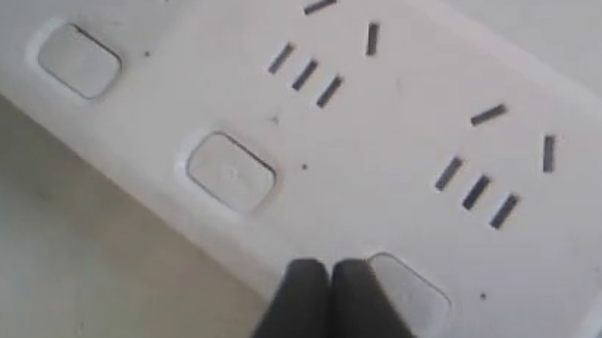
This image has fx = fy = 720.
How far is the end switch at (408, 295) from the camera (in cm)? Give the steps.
Physical size ≈ 1.8 cm
Edge pixels: (371, 258), (444, 331)
Apparent size = sqrt((444 - 371)^2 + (331 - 258)^2) = 103 px
Distance = focal length * physical size / apparent size = 720 * 1.8 / 103 = 12.6 cm
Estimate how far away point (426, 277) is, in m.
0.13
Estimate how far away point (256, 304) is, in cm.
16.5
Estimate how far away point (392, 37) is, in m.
0.14
